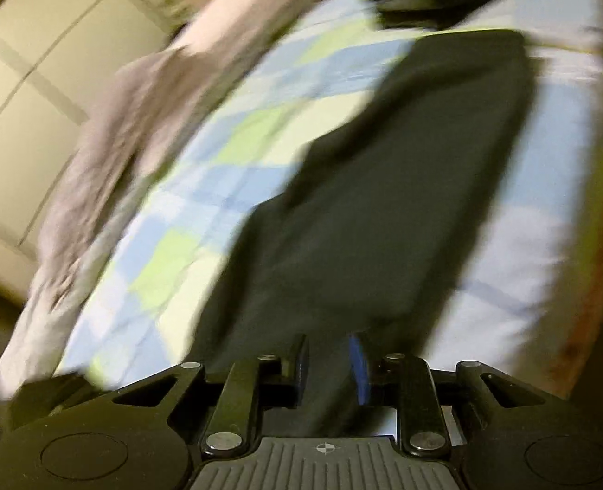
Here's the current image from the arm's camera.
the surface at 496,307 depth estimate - 0.207 m.
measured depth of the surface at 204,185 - 0.615 m.
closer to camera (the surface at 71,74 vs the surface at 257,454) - The surface at 257,454.
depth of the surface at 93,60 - 1.539 m.
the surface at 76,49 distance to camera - 1.463 m.
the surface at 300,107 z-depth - 0.538 m.
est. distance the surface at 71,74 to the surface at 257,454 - 2.192 m.
